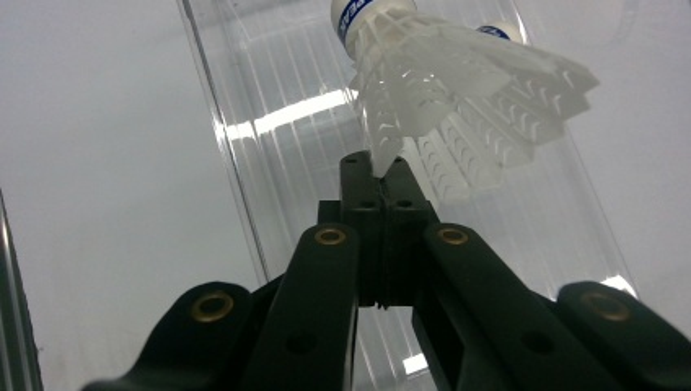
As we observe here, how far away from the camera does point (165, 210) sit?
17.3cm

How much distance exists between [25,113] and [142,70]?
0.202ft

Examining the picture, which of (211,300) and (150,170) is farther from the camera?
(150,170)

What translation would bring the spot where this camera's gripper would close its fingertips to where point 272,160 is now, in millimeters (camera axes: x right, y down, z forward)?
(-41, -13, 70)

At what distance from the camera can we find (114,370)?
0.531 feet

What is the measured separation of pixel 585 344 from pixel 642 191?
0.557 feet

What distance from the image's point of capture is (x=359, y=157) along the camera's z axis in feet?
0.421

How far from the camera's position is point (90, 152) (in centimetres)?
17.6

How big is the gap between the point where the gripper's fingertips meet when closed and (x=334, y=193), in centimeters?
6.9

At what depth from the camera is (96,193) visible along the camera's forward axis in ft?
0.568

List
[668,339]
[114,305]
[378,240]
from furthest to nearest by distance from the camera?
[114,305]
[378,240]
[668,339]

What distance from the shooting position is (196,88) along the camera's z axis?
0.597 feet

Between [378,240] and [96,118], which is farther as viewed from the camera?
[96,118]

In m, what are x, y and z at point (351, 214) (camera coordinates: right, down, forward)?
(0.001, 0.005, 0.087)

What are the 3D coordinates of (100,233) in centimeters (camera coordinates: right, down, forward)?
(-11.9, 1.8, 17.0)

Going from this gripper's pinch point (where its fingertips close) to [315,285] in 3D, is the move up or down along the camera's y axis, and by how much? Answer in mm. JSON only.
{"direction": "down", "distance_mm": 21}

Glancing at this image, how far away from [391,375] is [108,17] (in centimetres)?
23.4

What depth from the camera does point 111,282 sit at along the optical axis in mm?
167

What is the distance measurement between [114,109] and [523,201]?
21.3 centimetres

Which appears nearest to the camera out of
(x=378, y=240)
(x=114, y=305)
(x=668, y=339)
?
(x=668, y=339)

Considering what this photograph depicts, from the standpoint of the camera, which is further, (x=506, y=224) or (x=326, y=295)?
(x=506, y=224)

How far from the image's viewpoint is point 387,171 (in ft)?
0.344

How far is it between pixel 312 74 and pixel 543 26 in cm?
12.9

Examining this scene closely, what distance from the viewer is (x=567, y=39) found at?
19.1 centimetres

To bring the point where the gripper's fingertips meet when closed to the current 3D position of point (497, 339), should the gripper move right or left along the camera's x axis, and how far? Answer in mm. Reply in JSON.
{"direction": "right", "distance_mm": 18}

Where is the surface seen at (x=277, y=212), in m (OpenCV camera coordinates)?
(-0.033, 0.008, 0.174)

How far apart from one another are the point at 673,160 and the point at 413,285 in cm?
18.5
